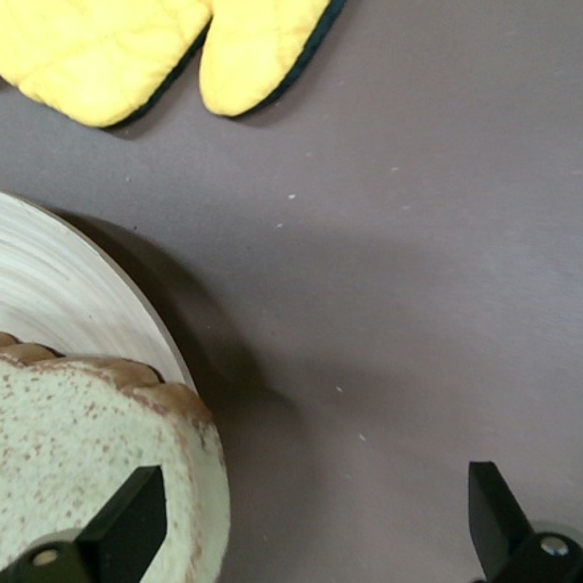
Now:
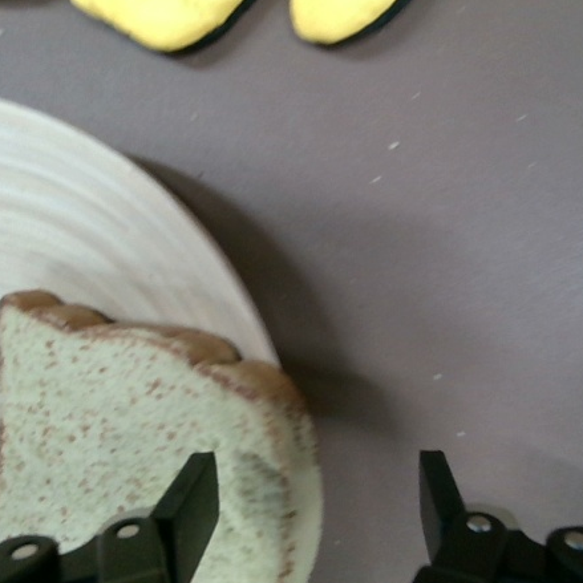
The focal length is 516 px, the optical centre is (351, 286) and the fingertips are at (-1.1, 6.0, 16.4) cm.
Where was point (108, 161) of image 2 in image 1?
[48, 224]
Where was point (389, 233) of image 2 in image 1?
[293, 269]
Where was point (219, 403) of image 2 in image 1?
[140, 418]
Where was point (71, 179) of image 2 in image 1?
[20, 240]
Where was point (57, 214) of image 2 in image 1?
[11, 268]
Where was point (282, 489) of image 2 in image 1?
[189, 487]
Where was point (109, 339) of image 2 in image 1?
[54, 371]
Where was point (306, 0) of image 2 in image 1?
[210, 83]
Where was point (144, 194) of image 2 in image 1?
[79, 249]
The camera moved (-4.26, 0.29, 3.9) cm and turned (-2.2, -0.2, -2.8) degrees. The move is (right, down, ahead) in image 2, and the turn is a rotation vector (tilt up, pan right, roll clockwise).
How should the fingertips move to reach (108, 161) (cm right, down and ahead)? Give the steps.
Same point in image 1: (48, 224)
Lens distortion: small
Without the rotation = (48, 224) rotated by (2.2, 0.2, 2.8) degrees = (53, 189)
Parallax in x = 53 - 108 = -55 px
Pixels from centre = 53 - 351 = -298 px
Depth = (focal length · move right - pixels from centre · move ahead) / parallax = (516 · (-4.26) - (-298) · 3.9) / (-55) = (-2198.16 - (-1162.2)) / (-55) = -1035.96 / (-55) = 18.8 cm
Right of the camera = (x - centre x) · depth / focal length = (108 - 351) · 18.8 / 516 = -8.9 cm
Down from the camera = (y - centre y) · depth / focal length = (161 - 286) · 18.8 / 516 = -4.6 cm
Offset = (right, down, depth) - fingertips = (-8.9, -4.6, 18.8) - (-1.1, 6.0, 16.4) = (-7.8, -10.6, 2.4) cm
Between the fingers? no
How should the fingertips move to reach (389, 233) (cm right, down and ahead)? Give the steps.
Same point in image 1: (293, 269)
Lens distortion: small
Without the rotation = (293, 269) rotated by (2.2, 0.2, 2.8) degrees = (296, 246)
Parallax in x = 296 - 389 = -93 px
Pixels from centre = 296 - 351 = -55 px
Depth = (focal length · move right - pixels from centre · move ahead) / parallax = (516 · (-4.26) - (-55) · 3.9) / (-93) = (-2198.16 - (-214.5)) / (-93) = -1983.66 / (-93) = 21.3 cm
Right of the camera = (x - centre x) · depth / focal length = (389 - 351) · 21.3 / 516 = 1.6 cm
Down from the camera = (y - centre y) · depth / focal length = (233 - 286) · 21.3 / 516 = -2.2 cm
Offset = (right, down, depth) - fingertips = (1.6, -2.2, 21.3) - (-1.1, 6.0, 16.4) = (2.7, -8.2, 4.9) cm
Between the fingers? no
